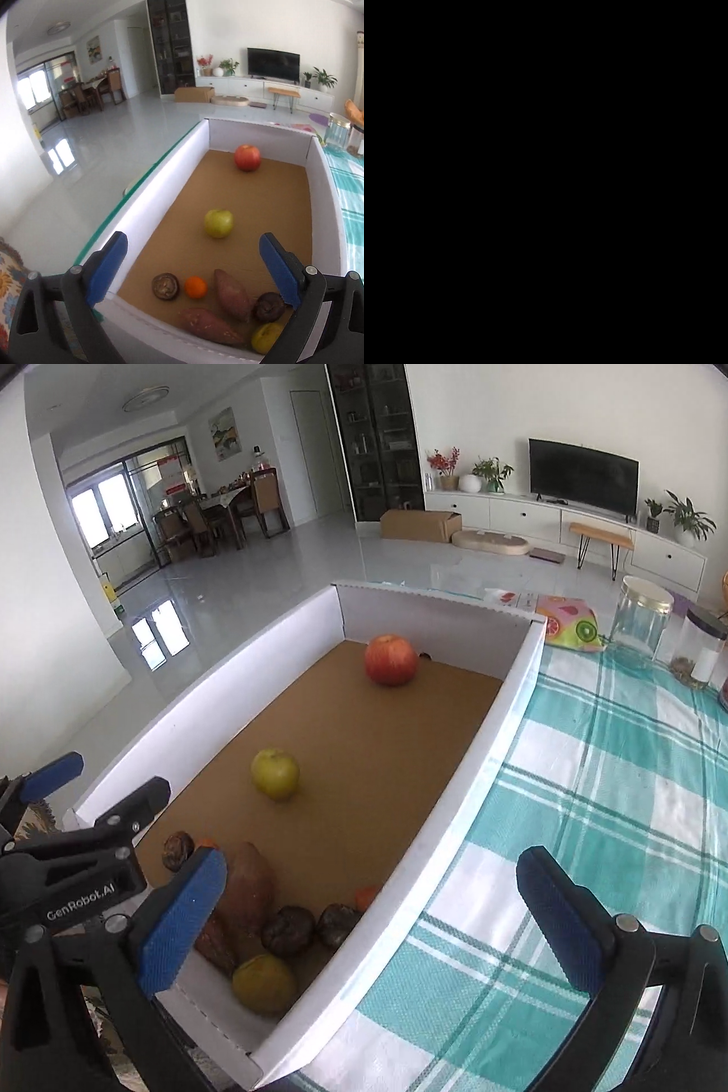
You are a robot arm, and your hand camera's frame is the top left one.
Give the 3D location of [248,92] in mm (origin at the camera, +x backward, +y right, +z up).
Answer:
(-2354, 1041, 1446)

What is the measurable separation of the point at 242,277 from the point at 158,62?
3.536 m

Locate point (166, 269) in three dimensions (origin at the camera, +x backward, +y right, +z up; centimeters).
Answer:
(-24.7, -2.6, -13.8)

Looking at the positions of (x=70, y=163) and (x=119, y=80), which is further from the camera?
(x=119, y=80)

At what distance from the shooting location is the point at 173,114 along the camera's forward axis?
2423 mm

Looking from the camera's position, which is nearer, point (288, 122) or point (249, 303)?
point (249, 303)

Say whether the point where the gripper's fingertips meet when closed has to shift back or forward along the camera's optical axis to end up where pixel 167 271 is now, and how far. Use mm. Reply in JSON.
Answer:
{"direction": "forward", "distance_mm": 115}

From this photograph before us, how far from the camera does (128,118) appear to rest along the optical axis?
2624 mm

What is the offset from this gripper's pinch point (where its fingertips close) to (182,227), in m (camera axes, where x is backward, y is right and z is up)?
(-0.178, -0.008, -0.044)

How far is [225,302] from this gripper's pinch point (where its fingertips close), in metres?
0.131

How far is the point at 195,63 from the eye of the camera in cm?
248.5

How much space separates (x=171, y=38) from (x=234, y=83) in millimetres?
1434

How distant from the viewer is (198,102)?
103.45 inches

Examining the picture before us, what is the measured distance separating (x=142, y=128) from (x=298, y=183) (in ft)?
6.990

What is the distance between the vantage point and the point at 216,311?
0.186 meters

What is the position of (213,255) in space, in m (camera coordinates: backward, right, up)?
(-0.257, 0.050, -0.117)

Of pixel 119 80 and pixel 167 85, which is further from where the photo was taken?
pixel 119 80

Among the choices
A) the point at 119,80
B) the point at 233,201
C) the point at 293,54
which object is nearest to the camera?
the point at 233,201

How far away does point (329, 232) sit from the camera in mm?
174

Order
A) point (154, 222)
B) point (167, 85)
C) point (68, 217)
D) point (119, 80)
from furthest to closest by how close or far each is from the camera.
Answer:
point (119, 80) > point (167, 85) > point (68, 217) > point (154, 222)

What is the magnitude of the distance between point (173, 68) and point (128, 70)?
55.28 inches

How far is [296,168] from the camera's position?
0.385m

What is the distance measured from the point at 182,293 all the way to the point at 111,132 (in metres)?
2.498

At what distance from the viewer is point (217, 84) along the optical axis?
2.525 meters

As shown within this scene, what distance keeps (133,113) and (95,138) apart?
0.862 m

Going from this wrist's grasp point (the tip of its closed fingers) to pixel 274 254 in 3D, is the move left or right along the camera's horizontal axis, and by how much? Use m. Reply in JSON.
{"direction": "right", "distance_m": 0.043}

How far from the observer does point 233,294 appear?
17.7cm
